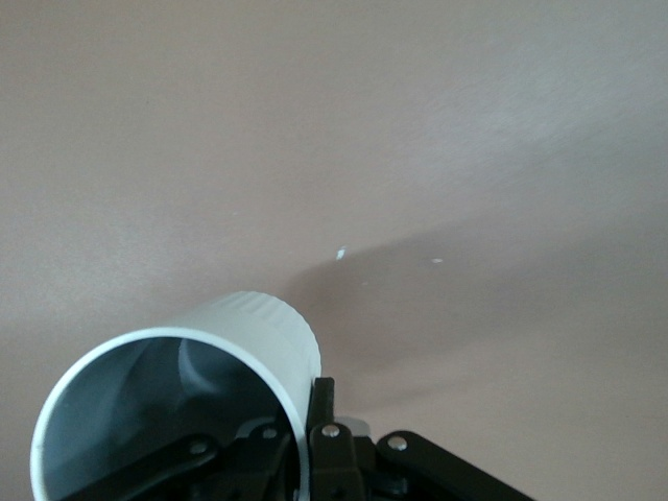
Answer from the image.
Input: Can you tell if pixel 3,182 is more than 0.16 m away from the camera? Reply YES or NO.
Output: YES
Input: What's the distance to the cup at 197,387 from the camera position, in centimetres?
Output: Roughly 20.0 cm
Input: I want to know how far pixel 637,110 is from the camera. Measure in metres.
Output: Roughly 0.231 m
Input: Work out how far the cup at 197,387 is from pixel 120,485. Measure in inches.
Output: Roughly 4.2 in
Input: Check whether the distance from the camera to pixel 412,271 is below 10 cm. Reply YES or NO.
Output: NO
